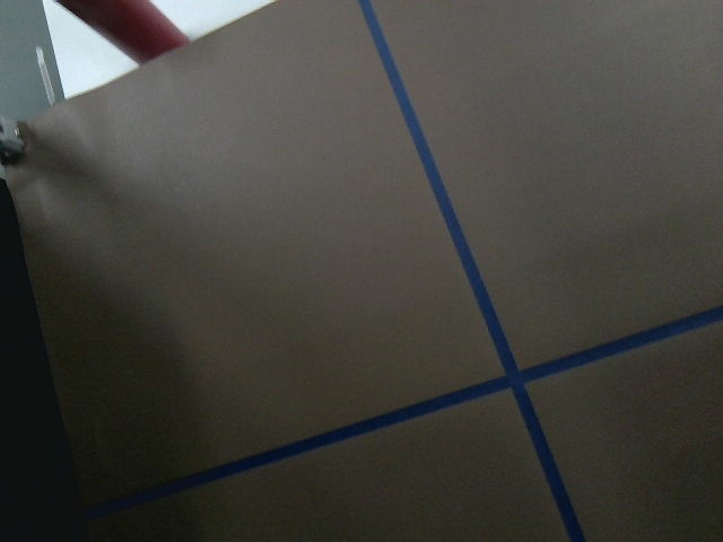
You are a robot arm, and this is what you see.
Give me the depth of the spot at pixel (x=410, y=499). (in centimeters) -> 40.5 cm
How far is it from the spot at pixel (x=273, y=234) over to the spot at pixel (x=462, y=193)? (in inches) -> 6.5 in
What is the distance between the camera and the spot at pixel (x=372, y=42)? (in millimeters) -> 463 mm
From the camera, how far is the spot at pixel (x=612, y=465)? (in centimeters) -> 37.7 cm
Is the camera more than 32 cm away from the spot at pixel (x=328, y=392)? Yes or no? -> yes
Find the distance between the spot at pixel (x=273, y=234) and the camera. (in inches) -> 18.1 in
